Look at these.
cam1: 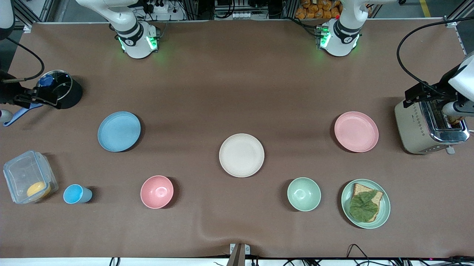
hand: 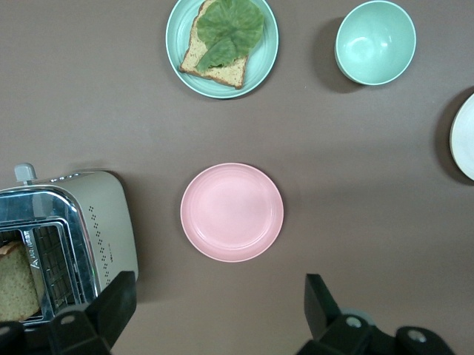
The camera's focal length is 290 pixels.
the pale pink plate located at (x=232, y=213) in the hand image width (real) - 20.0 centimetres
